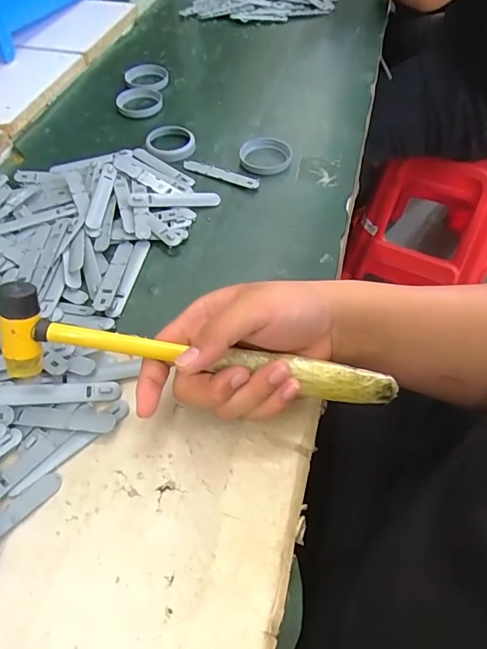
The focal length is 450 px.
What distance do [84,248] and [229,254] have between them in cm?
13.7

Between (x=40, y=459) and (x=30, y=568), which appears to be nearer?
(x=30, y=568)

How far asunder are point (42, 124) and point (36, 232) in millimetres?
221

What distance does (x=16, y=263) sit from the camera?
1.323 ft

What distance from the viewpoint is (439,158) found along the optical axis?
0.915 m

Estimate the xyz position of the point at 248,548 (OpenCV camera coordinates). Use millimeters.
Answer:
(3, 140, 278)

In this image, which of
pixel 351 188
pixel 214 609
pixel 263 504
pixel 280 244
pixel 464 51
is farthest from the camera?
pixel 464 51

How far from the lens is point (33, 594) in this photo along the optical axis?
26.5 cm

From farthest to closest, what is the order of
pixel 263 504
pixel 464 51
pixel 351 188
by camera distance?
pixel 464 51 > pixel 351 188 > pixel 263 504

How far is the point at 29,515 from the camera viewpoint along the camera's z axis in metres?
0.289

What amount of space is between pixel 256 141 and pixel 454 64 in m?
0.623

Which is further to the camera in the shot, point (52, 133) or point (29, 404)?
point (52, 133)

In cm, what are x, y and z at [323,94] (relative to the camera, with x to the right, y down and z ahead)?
(10.8, -31.1, 60.2)

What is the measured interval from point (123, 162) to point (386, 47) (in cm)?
67.1

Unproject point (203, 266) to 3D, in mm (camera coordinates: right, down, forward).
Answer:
(-38, -55, 423)

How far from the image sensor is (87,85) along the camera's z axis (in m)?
0.629

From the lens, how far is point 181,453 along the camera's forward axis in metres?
0.312

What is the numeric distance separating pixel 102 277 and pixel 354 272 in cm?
97.7

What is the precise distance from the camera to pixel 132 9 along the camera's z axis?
74.7 centimetres

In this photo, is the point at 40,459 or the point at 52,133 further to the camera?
the point at 52,133

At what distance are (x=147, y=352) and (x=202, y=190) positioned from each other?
0.250 metres

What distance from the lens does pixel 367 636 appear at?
28.7 centimetres

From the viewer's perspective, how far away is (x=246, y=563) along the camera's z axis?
273 mm
